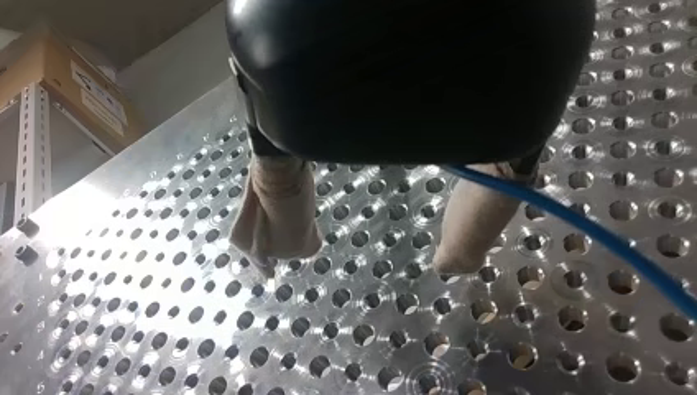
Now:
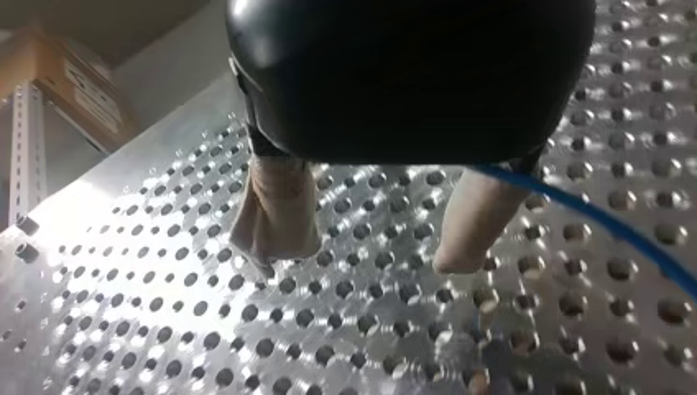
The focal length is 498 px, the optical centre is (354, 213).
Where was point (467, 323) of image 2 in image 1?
[465, 335]
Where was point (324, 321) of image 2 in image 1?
[320, 331]
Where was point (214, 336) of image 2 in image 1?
[209, 343]
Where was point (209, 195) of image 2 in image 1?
[209, 199]
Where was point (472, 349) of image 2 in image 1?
[469, 363]
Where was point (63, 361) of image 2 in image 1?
[57, 365]
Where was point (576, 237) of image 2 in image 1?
[577, 248]
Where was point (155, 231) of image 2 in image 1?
[154, 235]
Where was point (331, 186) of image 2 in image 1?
[330, 192]
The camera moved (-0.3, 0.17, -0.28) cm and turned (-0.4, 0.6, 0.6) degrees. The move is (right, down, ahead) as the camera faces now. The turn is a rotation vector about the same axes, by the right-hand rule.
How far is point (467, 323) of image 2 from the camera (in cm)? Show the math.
Match in image 1: (465, 335)
Lens distortion: small
Corrected for the turn = (465, 335) rotated by (0.4, -0.6, -0.6) degrees = (461, 330)
Shift in y = 330 - 323 = 7 px, too small to triangulate
Estimated depth ≈ 17.3 cm
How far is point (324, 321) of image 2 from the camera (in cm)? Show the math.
Match in image 1: (320, 331)
Lens distortion: small
Corrected for the turn = (320, 331) rotated by (0.4, -0.6, -0.6) degrees = (316, 328)
Shift in x = 316 - 324 = -8 px, too small to triangulate
Estimated depth ≈ 19.7 cm
